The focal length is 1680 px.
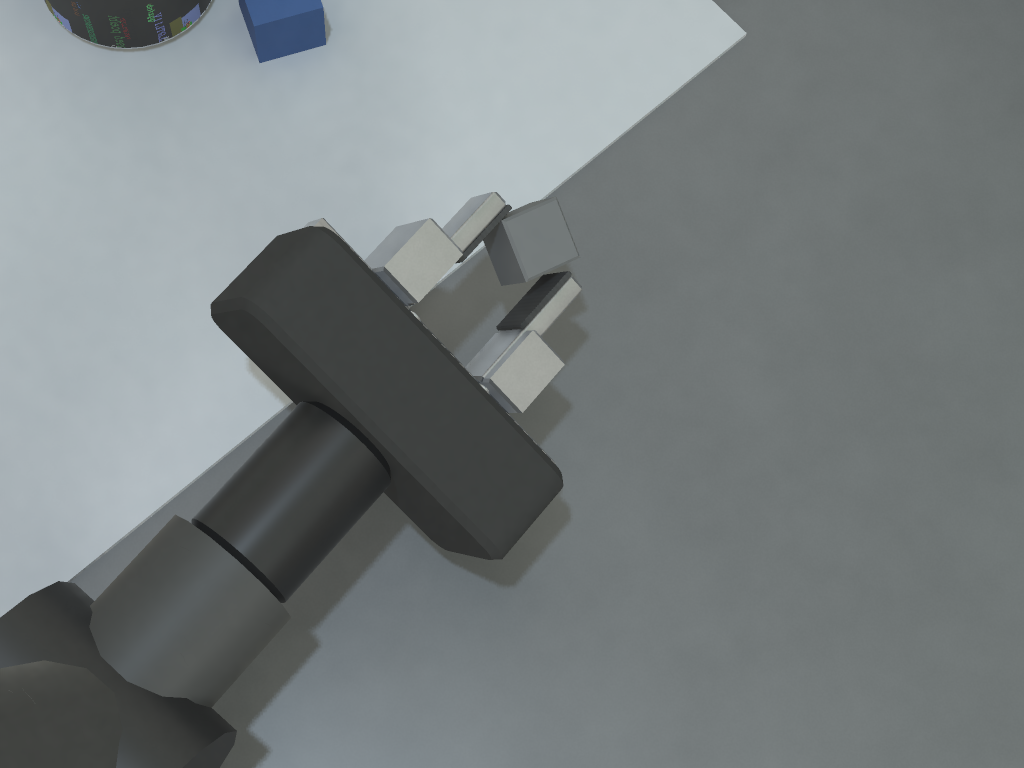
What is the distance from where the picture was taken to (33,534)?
2.045 ft

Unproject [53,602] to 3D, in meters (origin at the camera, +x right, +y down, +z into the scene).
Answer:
(-0.141, 0.067, 0.516)

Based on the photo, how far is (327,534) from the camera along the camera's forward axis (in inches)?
21.32

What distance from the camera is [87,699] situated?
48.4 centimetres

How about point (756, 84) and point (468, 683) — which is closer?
point (468, 683)

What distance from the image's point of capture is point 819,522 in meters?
0.648

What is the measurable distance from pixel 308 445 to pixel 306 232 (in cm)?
6.8

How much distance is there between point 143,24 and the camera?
0.673 metres

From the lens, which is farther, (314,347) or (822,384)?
(822,384)

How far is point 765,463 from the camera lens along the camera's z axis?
0.654m

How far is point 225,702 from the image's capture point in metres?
0.610

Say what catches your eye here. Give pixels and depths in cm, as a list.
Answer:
- cube (530,242): 57.8 cm

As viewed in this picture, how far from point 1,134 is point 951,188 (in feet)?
1.275

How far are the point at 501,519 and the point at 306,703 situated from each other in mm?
116

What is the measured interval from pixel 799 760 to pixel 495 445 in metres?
0.174

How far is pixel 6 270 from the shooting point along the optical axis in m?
0.657

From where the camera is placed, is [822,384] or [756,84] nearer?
[822,384]

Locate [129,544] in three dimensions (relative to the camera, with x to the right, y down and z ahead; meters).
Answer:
(-0.142, 0.060, 0.627)
